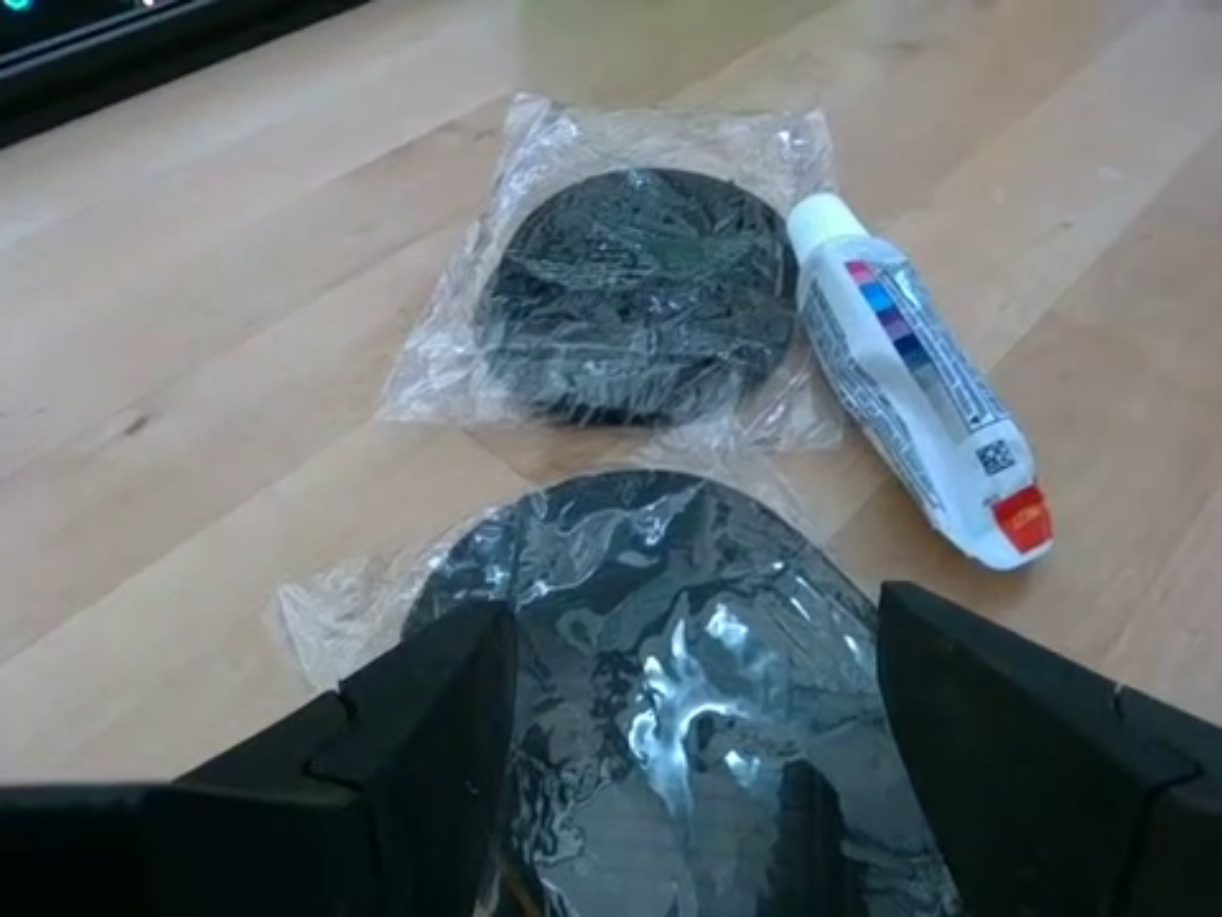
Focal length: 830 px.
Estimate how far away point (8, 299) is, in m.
0.21
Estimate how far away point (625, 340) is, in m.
0.18
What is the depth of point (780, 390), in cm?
17.4
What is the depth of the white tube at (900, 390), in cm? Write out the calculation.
Real span ≈ 2.2 cm
Endpoints: (855, 421), (961, 351)
Apparent span = √((961 - 855)² + (421 - 351)²) = 127 px
Depth = focal length · real span / apparent span = 830 · 2.2 / 127 = 14.4 cm
